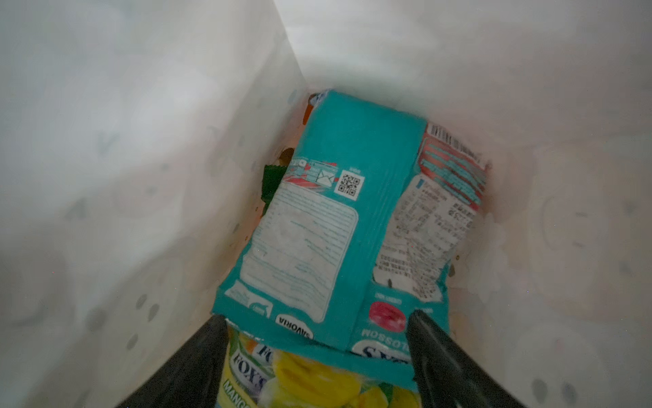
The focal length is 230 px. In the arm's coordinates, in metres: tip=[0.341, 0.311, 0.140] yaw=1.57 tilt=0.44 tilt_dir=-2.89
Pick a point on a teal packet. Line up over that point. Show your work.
Teal packet: at (331, 278)
Spot straight below the gripper: (319, 298)
Gap right in the image ≈ 0.006 m
Gap up in the image ≈ 0.010 m
Image right, in the arm's axes = (cos(yaw), sin(yaw)) = (cos(1.57), sin(1.57)) = (0.001, 1.000)
Image up, in the arm's axes = (-sin(yaw), cos(yaw)) = (-1.000, 0.001)
Move = gap right · image right + gap up · image up = 0.006 · (0.001, 1.000) + 0.010 · (-1.000, 0.001) = (-0.010, 0.006) m
Target = tip + move = (0.341, 0.311) + (-0.010, 0.006) = (0.331, 0.317) m
Distance to move = √((-0.010)² + 0.006²) = 0.012 m
Lined up before the move (within 0.02 m)? 0.012 < 0.02, so yes
